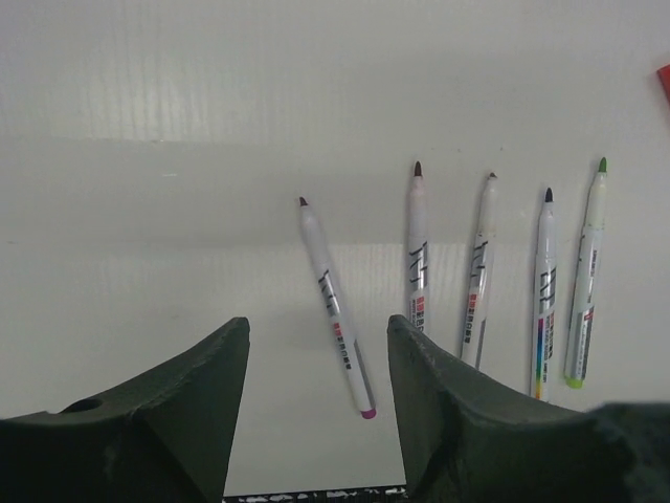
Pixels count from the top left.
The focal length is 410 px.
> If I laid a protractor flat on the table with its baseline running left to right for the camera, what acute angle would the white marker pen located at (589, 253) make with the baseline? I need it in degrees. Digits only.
86
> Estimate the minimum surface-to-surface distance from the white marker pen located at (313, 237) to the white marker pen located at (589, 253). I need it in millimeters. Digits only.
115
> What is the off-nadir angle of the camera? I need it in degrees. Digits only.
19
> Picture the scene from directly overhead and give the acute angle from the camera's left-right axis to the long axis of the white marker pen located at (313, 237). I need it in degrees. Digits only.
75
